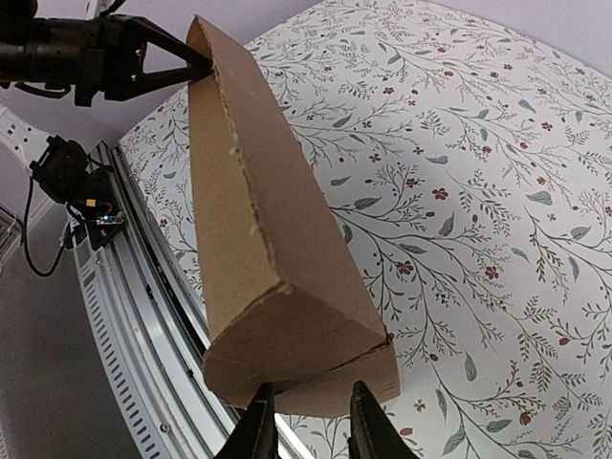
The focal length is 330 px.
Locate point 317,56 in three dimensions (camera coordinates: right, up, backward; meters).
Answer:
(0.020, 0.312, -0.541)

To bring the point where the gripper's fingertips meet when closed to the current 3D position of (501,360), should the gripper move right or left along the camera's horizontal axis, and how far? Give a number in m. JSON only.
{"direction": "right", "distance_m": 0.172}

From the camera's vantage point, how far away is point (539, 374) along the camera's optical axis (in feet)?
0.723

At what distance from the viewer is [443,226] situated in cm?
32.0

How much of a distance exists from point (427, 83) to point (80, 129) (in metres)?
0.692

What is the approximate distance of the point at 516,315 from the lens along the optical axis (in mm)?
254

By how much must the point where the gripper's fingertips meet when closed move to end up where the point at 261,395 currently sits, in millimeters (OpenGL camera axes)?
(-14, 6, 11)

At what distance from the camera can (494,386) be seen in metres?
0.230

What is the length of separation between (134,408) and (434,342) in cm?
33.4

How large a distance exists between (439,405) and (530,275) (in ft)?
0.500

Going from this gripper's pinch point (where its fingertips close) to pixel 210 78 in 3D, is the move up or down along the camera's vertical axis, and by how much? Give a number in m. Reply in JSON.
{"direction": "up", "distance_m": 0.175}

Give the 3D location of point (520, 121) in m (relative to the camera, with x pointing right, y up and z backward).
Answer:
(0.285, 0.142, -0.356)

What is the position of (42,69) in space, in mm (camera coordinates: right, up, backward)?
(-206, 123, -174)

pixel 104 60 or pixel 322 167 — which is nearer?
pixel 104 60

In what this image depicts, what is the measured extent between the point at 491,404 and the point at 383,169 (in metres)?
0.279

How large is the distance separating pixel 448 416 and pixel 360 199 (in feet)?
0.797

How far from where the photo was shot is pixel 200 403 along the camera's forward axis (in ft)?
0.954

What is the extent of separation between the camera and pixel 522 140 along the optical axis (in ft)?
1.123

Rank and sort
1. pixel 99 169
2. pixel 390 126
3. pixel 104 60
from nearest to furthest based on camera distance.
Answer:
pixel 104 60 → pixel 390 126 → pixel 99 169

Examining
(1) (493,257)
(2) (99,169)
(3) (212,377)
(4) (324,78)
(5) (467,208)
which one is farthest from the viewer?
(2) (99,169)

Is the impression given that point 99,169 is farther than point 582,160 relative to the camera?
Yes

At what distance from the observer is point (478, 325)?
0.261 metres

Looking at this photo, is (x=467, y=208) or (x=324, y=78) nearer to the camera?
(x=467, y=208)

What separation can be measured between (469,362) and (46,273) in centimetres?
65.4

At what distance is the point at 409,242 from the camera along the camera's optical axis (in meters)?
0.322

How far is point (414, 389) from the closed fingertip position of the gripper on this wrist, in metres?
0.203

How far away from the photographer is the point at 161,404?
29.7 cm
